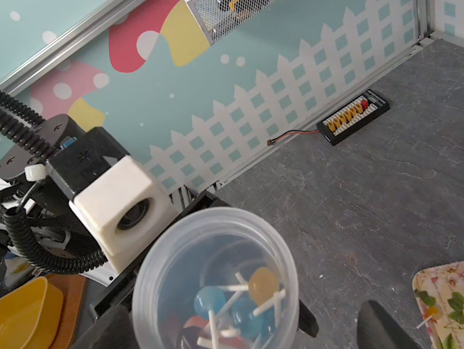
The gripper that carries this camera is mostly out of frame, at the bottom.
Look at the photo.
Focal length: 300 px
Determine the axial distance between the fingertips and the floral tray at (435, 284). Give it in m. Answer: Still 0.243 m.
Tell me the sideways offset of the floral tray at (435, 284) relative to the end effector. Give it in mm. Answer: That's 271 mm to the right.
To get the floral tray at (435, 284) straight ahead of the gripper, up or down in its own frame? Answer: Shift down.
